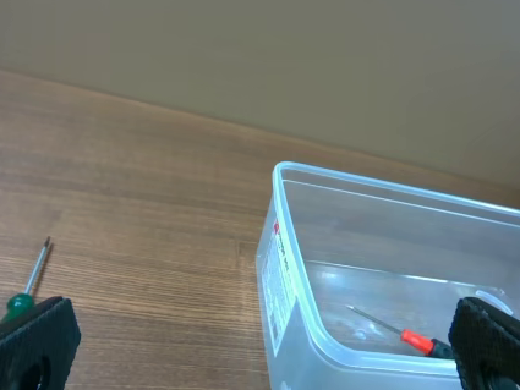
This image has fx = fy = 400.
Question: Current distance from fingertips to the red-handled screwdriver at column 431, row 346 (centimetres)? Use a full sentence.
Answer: The Euclidean distance from the gripper fingertips to the red-handled screwdriver at column 431, row 346 is 29.3 centimetres.

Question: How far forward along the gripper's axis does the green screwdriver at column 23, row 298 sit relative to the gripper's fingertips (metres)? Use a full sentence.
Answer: The along-axis distance from the fingertips to the green screwdriver at column 23, row 298 works out to 0.125 metres.

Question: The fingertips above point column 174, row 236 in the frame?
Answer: No.

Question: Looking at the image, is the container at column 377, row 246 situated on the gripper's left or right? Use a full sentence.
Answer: Relative to the end effector, the container at column 377, row 246 falls on the right.

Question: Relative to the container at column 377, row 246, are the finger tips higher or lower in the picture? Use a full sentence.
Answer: The finger tips are lower in the picture.

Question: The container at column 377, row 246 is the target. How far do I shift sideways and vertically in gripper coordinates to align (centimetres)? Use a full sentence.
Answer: To line the gripper up with the container at column 377, row 246 in its own frame, it should move 10.7 centimetres to the right and 16.1 centimetres down.

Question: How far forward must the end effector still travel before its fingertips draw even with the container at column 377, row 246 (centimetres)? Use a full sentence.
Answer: The along-axis distance from the fingertips to the container at column 377, row 246 works out to 24.9 centimetres.

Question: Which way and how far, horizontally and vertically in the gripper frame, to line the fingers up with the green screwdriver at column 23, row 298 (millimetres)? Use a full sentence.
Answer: The in-plane displacement from the gripper axis to the green screwdriver at column 23, row 298 amounts to 159 millimetres to the left and 113 millimetres down.

